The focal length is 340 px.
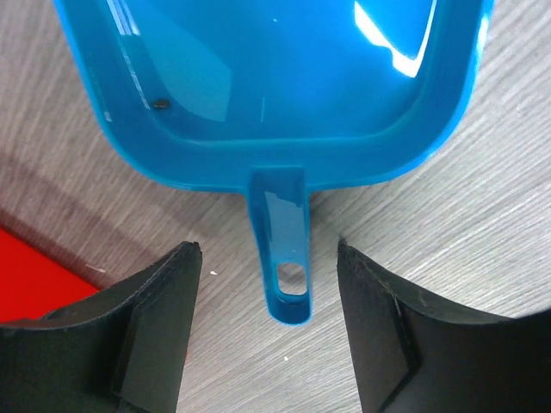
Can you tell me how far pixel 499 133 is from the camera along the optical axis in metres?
0.116

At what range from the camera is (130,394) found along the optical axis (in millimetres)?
76

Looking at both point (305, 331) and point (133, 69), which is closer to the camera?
point (133, 69)

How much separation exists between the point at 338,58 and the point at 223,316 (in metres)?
0.142

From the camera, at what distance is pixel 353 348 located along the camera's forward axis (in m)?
0.120

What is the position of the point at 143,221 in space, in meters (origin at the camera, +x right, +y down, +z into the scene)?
(-0.063, 0.006, 0.160)

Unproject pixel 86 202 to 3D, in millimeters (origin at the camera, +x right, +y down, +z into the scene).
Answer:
(-90, -3, 159)

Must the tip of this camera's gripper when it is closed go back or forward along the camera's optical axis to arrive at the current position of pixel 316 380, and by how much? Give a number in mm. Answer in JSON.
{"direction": "forward", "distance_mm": 56}

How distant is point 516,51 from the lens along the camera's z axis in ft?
0.336

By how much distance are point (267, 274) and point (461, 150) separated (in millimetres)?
87

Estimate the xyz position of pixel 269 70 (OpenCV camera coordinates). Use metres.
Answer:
(-0.002, -0.047, 0.115)

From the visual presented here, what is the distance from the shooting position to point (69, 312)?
0.236ft

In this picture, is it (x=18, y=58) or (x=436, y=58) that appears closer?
(x=436, y=58)

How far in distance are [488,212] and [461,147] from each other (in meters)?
0.031

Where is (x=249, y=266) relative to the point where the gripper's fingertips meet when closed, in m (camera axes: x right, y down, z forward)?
(-0.010, 0.010, 0.015)

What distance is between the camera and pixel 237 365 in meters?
0.209

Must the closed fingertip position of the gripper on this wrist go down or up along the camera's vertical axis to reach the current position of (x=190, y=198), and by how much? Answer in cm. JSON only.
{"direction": "up", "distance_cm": 2.3}

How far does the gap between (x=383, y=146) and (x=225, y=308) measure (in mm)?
121

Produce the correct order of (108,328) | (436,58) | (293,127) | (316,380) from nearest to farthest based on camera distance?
1. (108,328)
2. (436,58)
3. (293,127)
4. (316,380)

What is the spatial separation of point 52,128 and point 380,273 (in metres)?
0.142

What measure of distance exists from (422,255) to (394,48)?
0.086 meters

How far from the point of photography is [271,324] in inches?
7.26

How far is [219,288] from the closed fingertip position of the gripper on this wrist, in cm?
4.4

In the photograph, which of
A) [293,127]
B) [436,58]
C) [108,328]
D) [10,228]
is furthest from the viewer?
[10,228]

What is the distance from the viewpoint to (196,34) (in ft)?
0.367

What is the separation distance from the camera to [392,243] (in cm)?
14.6
